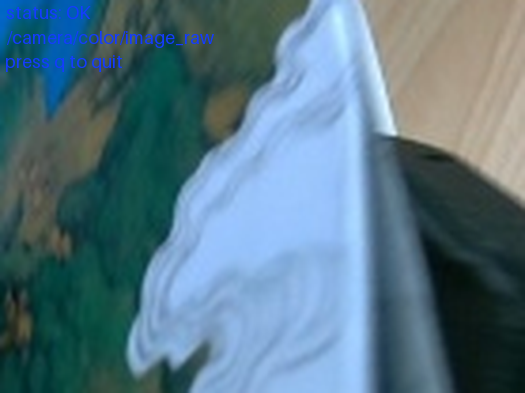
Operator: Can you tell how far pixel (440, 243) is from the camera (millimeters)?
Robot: 83 mm
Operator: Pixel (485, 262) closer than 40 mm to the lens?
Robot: No
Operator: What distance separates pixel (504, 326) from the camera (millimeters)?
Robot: 76 mm
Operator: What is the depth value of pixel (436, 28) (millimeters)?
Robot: 193 mm
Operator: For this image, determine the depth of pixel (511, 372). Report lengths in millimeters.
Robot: 77 mm
